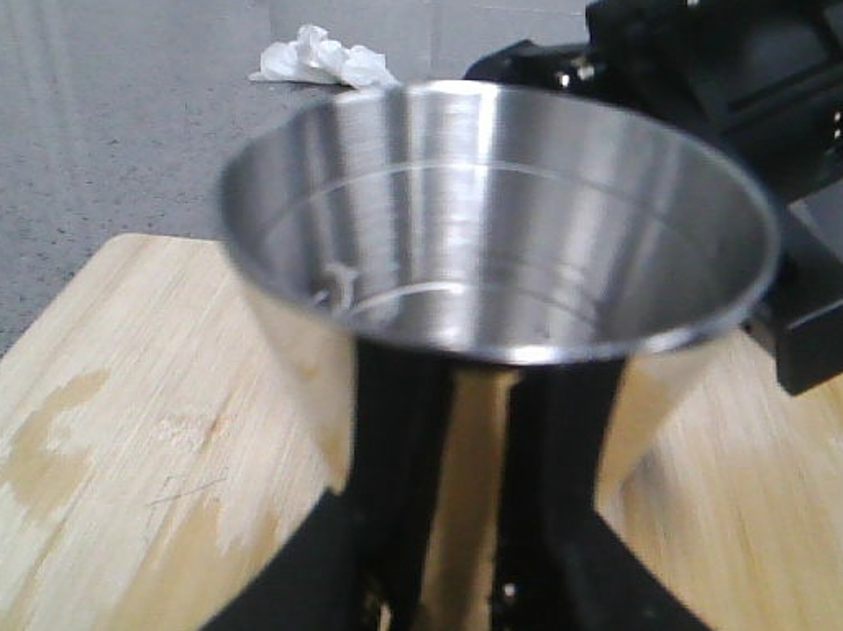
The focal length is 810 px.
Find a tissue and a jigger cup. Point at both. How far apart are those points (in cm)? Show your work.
Tissue: at (309, 59), depth ≈ 50.1 cm
Jigger cup: at (487, 267), depth ≈ 9.3 cm
Difference in the image plane ≈ 16.2 cm
Depth difference = 50.1 − 9.3 = 40.8 cm
Total distance = √(difference in the image plane² + depth difference²) = √(16.2² + 40.8²) = 43.9 cm
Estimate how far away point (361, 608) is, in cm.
7.4
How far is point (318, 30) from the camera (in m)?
0.51
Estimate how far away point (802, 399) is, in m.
0.26
